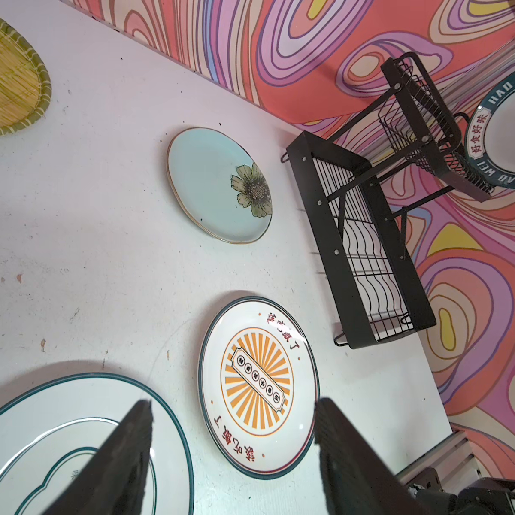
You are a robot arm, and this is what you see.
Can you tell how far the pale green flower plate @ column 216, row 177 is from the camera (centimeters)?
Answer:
47.9
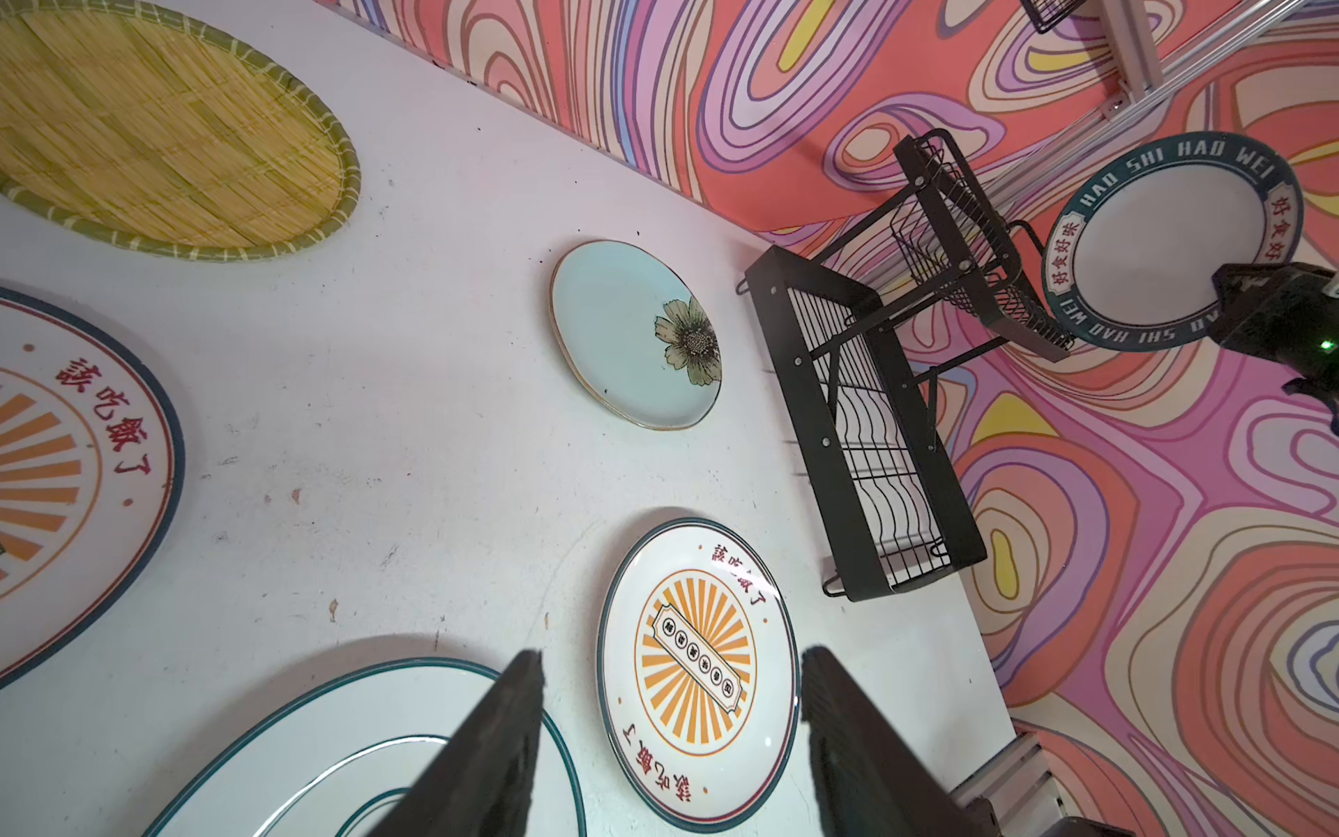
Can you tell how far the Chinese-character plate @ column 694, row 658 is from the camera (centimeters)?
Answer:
37.2
